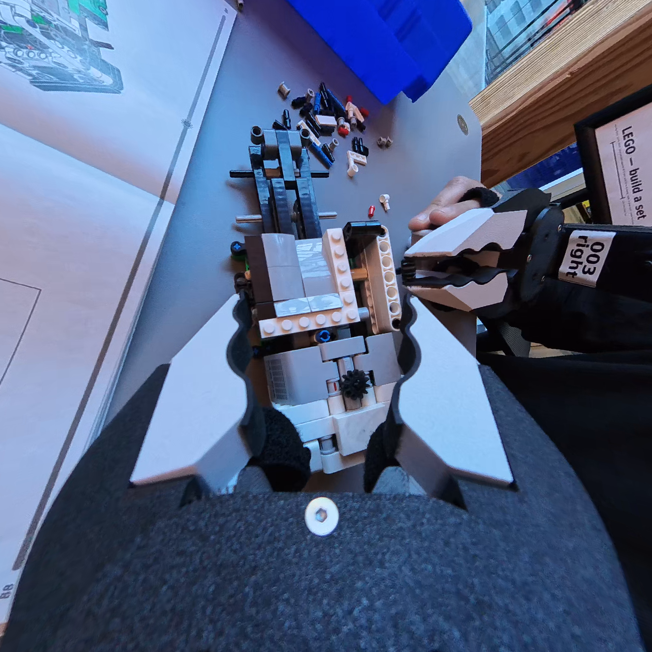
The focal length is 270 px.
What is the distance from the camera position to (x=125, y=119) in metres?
0.146

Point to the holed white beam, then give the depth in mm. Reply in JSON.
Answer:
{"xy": [386, 278], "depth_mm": 146}

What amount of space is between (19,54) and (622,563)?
1.657ft

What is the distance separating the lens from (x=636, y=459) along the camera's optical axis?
0.816 ft

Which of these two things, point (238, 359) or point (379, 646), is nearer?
point (379, 646)

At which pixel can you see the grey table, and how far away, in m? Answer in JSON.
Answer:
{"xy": [197, 225], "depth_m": 0.170}

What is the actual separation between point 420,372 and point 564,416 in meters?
0.327

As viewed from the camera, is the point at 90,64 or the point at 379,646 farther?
the point at 90,64

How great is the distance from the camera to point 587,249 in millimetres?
205

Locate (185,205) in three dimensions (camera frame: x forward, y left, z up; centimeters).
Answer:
(16.8, 8.6, 7.4)

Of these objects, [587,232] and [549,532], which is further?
[587,232]

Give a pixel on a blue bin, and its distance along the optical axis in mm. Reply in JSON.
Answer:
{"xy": [381, 46], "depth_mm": 270}

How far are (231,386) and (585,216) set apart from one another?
9.050 ft

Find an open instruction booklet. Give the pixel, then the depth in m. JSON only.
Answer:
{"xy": [88, 176], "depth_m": 0.128}

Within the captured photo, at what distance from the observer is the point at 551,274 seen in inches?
9.19

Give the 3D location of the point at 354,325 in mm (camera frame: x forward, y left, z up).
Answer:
(146, -15, 0)

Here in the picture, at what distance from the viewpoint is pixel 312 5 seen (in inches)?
9.95

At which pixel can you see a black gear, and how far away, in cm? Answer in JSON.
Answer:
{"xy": [354, 382], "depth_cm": 12.5}

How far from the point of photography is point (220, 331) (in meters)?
0.104

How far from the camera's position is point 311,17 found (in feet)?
0.859

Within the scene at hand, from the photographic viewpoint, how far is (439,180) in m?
0.376

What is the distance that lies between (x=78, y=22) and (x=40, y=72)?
47 millimetres
